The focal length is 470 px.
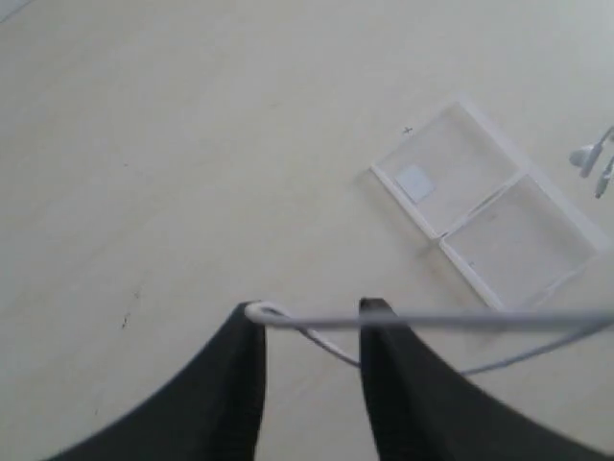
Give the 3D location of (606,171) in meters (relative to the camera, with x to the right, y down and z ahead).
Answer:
(0.274, -0.034, 0.433)

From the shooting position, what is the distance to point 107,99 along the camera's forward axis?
487 mm

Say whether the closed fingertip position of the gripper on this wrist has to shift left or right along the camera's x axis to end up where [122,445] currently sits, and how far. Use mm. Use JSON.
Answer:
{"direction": "left", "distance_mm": 25}

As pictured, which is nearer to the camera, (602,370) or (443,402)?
(443,402)

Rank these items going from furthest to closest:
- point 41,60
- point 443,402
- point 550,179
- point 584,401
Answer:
1. point 41,60
2. point 550,179
3. point 584,401
4. point 443,402

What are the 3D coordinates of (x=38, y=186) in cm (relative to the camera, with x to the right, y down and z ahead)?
(-26.3, -2.2, 47.1)

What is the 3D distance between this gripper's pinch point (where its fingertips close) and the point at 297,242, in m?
0.320

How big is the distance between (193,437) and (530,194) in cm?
43.2

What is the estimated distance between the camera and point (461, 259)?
42.5cm

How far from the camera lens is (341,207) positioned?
0.444 metres

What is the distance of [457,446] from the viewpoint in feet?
0.196

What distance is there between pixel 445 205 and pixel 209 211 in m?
0.222

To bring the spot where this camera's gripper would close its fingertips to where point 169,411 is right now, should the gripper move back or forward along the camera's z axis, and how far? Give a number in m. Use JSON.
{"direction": "back", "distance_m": 0.048}

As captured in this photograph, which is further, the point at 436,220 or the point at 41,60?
the point at 41,60

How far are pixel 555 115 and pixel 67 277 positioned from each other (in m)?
0.483

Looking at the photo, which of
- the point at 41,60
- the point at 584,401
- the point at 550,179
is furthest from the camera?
the point at 41,60

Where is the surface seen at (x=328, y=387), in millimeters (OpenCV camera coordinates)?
(20, 154, 409)

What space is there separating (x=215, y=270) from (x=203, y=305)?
0.110 ft

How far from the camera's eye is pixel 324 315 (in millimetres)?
422

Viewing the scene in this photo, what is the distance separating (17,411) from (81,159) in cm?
23.6

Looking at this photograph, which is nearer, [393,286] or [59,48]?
[393,286]

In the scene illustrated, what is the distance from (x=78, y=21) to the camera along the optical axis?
20.11 inches

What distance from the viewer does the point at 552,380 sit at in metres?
0.398

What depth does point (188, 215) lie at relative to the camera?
1.486 ft

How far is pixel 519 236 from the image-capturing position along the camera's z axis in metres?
0.426

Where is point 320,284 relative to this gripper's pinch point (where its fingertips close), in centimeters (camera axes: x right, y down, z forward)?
(1.3, 3.7, 31.0)
